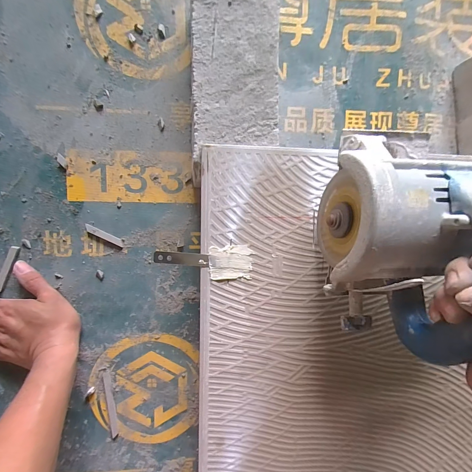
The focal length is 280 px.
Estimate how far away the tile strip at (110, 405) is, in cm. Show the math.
Edges: (106, 370), (115, 439)
True size ~ 9.6 cm
Size in the image = sqrt((115 - 106)**2 + (439 - 370)**2) = 70 px
Distance = focal length * true size / size in the image = 280 * 9.6 / 70 = 38.4 cm
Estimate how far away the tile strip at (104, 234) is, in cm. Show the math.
Edges: (84, 227), (124, 246)
True size ~ 5.7 cm
Size in the image = sqrt((124 - 84)**2 + (246 - 227)**2) = 44 px
Distance = focal length * true size / size in the image = 280 * 5.7 / 44 = 36.3 cm
